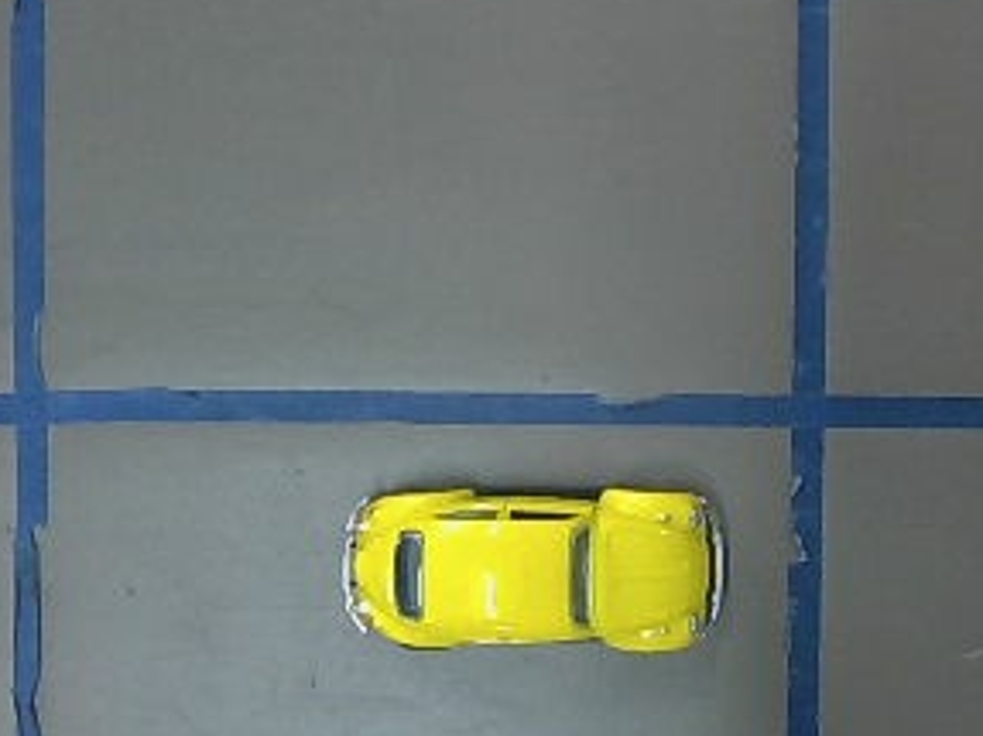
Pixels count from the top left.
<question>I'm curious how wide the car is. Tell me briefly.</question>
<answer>Close to 1.8 in.</answer>
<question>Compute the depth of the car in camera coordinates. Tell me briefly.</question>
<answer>I'd say 18.0 in.</answer>
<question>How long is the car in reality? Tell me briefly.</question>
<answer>I'd put the car at 4.5 in.</answer>
